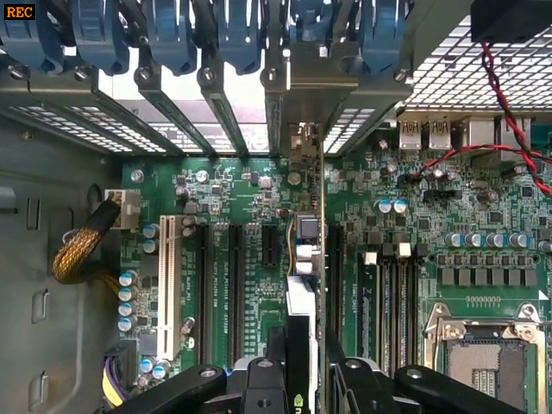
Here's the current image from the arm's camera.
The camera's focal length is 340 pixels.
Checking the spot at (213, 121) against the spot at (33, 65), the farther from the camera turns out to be the spot at (213, 121).
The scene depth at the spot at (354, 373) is 9.4cm.
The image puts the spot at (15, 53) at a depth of 9.7cm.
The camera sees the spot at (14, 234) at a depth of 13.9cm.
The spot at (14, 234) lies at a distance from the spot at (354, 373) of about 14.2cm.
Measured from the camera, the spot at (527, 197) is 21.5cm away.
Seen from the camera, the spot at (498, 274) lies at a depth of 20.7cm.
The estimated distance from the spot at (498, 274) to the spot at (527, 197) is 5.5cm.
